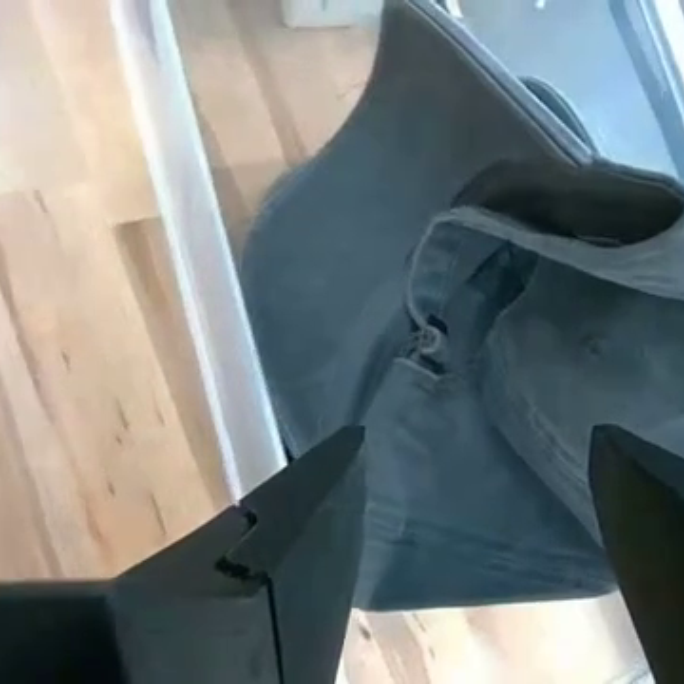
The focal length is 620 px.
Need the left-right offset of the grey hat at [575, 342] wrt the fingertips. Right 3.5 centimeters.
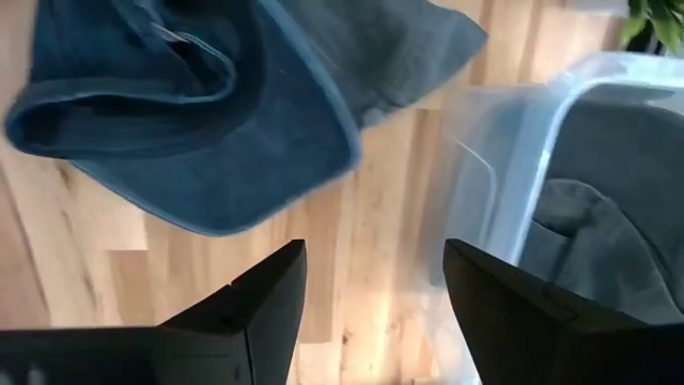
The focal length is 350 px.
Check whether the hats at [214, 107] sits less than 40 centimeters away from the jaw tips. Yes.
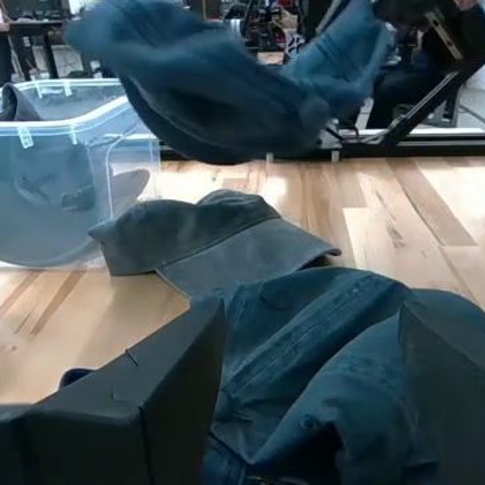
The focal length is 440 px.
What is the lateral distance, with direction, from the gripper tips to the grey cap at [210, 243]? Left 7.5 centimeters.
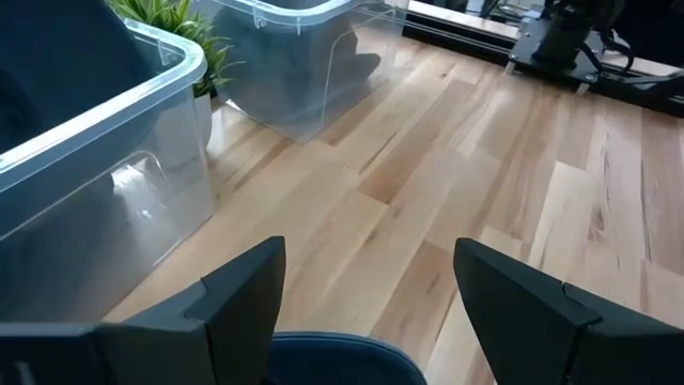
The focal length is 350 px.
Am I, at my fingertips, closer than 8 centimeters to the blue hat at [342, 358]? No.
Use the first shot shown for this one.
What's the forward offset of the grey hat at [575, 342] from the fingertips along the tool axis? Approx. 8.9 centimeters.
